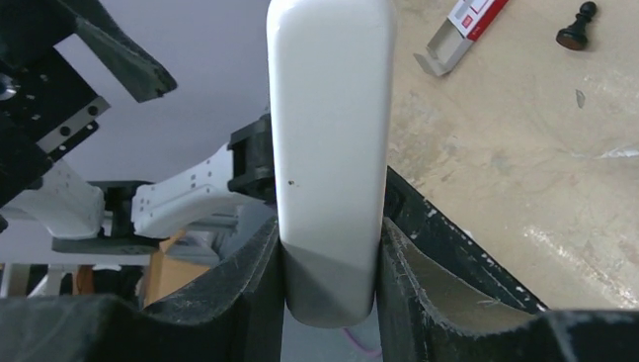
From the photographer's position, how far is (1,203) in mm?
230

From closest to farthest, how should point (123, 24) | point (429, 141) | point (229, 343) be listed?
1. point (229, 343)
2. point (429, 141)
3. point (123, 24)

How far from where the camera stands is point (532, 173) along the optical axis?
0.328 meters

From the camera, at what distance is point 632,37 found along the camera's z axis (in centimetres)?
27.6

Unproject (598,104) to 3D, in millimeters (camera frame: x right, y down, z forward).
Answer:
(196, -54, 291)

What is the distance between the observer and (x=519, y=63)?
1.144 ft

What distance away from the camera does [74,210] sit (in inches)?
19.20

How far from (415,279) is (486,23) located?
1.160ft

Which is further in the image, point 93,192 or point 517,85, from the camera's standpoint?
point 93,192

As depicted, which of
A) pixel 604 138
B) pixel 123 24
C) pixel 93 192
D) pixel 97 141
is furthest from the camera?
pixel 97 141

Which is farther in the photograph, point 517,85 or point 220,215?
point 220,215

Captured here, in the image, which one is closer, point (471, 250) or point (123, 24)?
point (471, 250)

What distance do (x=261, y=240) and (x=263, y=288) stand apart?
0.025m

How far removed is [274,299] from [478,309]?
53mm

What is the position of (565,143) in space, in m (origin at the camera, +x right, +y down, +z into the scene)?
(0.182, -0.027, 0.309)

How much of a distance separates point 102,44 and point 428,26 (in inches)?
13.14

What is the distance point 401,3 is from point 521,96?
0.213m

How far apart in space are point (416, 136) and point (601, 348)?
42.5cm

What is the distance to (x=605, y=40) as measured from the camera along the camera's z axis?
0.953 ft

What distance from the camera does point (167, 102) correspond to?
688mm

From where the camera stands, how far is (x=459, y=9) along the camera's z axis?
39.1cm

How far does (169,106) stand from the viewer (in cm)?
69.1

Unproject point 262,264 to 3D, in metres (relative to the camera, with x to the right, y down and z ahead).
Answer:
(-0.013, 0.019, 0.099)
